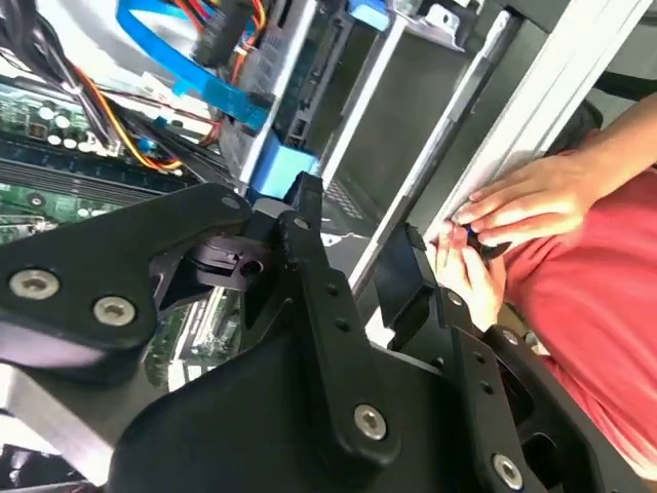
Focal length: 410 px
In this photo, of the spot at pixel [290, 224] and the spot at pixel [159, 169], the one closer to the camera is the spot at pixel [290, 224].
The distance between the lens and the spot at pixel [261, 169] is 202 mm.
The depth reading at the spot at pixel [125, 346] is 60 mm.
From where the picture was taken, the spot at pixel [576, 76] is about 434 mm away.
